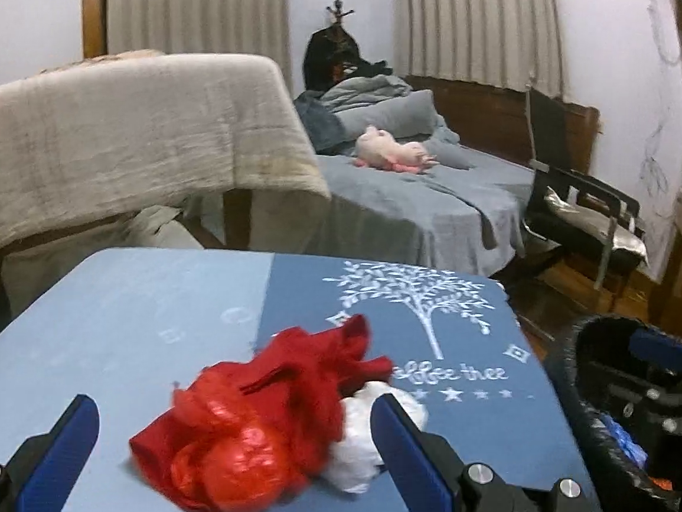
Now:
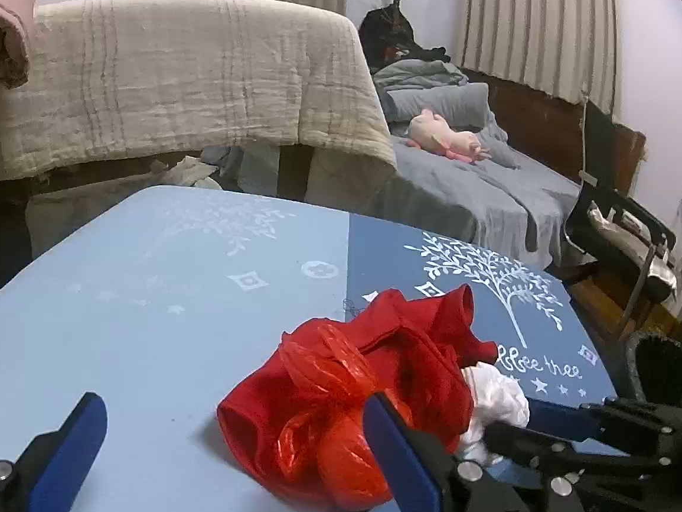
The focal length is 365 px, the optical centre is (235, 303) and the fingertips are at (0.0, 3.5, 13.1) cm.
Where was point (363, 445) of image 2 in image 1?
[236, 465]
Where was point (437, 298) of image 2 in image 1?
[338, 328]
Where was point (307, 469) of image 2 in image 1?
[199, 485]
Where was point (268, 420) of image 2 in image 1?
[168, 449]
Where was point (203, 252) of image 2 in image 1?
[135, 313]
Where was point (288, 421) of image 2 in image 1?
[181, 450]
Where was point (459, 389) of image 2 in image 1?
[333, 412]
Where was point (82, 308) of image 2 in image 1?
[36, 374]
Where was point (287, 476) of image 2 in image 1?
[183, 491]
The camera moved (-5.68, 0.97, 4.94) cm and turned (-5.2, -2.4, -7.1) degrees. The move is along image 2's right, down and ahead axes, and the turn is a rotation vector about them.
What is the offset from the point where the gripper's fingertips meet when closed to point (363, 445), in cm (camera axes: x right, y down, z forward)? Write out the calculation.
Match in image 1: (236, 465)
Lens distortion: too large to triangulate
Depth ~ 13.3 cm
Right of the camera ~ 5.2 cm
Down from the camera ~ 5.7 cm
Offset = (right, down, depth) - fingertips = (5.2, 5.7, 13.3) - (0.0, 3.5, 13.1) = (5.2, 2.2, 0.2) cm
Would closing now pinch that exact spot? no
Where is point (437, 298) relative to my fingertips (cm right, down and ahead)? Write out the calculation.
Match in image 1: (338, 328)
Lens distortion: too large to triangulate
Depth ~ 21.8 cm
Right of the camera ~ 13.5 cm
Down from the camera ~ -0.3 cm
Offset = (right, down, depth) - fingertips = (13.5, -0.3, 21.8) - (0.0, 3.5, 13.1) = (13.5, -3.8, 8.7) cm
Would closing now pinch that exact spot? no
